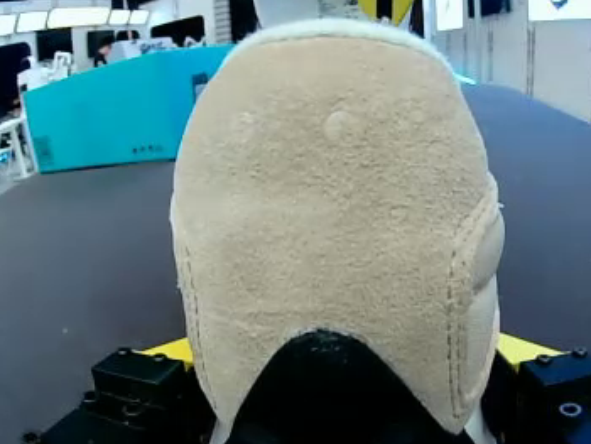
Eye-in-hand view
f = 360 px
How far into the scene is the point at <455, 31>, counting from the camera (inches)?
193.2 inches
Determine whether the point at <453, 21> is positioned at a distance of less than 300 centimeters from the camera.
no
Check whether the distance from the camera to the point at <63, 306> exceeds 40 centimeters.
no
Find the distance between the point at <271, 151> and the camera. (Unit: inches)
2.4 inches
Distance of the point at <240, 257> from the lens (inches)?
2.5 inches
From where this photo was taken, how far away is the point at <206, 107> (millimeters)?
65 millimeters
